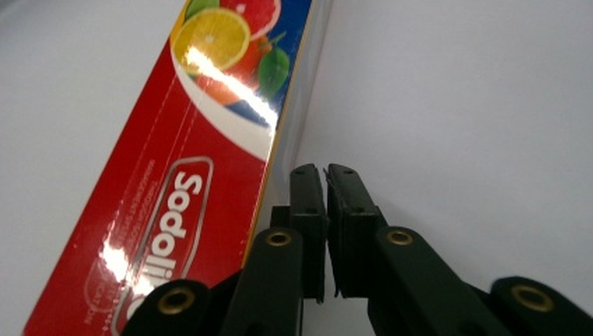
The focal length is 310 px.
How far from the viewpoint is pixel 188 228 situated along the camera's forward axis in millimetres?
90

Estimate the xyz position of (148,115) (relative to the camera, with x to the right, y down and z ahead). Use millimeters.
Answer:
(-50, -18, 104)

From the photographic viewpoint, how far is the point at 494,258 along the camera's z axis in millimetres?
137

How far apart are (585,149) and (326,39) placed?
0.152 meters

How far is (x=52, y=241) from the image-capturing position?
0.472ft

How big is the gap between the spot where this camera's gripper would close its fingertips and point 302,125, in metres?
0.058

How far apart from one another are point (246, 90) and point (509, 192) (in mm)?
135

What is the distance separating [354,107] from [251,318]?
140 millimetres

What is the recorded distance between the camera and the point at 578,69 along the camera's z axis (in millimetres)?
175

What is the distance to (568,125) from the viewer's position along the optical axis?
0.531 feet

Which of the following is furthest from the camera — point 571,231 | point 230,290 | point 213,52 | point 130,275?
point 571,231

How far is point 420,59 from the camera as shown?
18.1 centimetres

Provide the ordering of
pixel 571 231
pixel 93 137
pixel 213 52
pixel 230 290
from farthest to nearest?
1. pixel 93 137
2. pixel 571 231
3. pixel 213 52
4. pixel 230 290

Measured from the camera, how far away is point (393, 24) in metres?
0.192

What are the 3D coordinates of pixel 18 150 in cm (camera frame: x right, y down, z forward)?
(-15.0, -0.9, 16.3)

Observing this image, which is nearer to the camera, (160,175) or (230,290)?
(230,290)

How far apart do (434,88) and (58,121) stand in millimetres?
213

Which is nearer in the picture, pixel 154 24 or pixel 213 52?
pixel 213 52

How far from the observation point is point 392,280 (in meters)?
0.060

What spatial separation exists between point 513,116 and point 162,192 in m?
0.179

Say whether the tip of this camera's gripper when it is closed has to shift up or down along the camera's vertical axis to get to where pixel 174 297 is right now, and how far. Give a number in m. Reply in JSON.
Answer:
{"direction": "down", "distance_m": 0.018}

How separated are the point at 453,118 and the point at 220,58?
4.98 inches

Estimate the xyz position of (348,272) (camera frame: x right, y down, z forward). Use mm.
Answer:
(13, 26, 76)

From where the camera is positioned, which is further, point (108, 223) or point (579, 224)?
point (579, 224)

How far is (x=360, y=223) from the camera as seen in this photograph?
0.074m

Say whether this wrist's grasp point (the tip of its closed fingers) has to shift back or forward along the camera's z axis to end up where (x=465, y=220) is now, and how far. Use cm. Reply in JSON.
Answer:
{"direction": "forward", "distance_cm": 3.1}

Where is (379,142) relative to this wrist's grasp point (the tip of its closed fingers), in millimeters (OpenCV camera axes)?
(35, -20, 48)
